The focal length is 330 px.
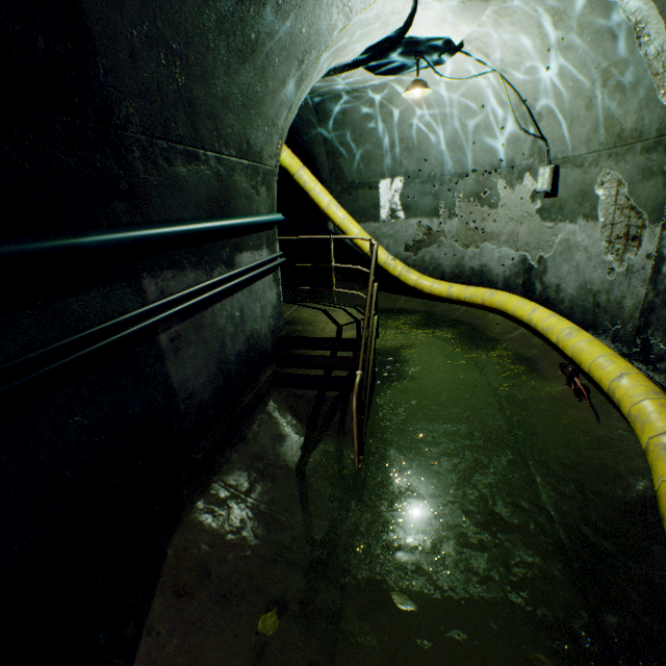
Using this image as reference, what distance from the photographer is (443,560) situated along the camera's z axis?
2701mm

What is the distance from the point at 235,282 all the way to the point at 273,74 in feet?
6.88

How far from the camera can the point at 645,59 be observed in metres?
3.35

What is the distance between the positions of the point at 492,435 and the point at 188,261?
3.90m

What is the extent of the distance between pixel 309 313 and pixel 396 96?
4593 mm

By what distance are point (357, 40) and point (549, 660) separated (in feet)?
20.1

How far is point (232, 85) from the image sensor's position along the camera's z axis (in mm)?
2871

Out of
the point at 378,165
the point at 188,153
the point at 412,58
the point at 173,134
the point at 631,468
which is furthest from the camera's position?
the point at 378,165

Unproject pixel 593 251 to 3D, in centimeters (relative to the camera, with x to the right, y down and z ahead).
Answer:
(382, -120, 488)

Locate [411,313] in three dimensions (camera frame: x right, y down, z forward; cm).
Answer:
(192, -47, 813)

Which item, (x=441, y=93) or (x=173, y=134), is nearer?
(x=173, y=134)

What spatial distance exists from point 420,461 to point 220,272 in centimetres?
298

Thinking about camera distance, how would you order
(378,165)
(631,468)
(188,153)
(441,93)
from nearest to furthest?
(188,153), (631,468), (441,93), (378,165)

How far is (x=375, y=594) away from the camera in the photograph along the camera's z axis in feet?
8.17

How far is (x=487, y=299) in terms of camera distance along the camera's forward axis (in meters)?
7.04

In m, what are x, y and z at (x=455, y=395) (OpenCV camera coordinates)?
(1.82, 0.94, 4.95)

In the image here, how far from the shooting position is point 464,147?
680 centimetres

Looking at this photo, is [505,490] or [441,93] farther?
[441,93]

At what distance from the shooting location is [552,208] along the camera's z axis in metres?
5.68

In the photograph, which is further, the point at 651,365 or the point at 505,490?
the point at 651,365

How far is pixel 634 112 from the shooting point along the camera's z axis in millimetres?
3805

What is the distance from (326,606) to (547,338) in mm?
4968

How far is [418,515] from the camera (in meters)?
3.10
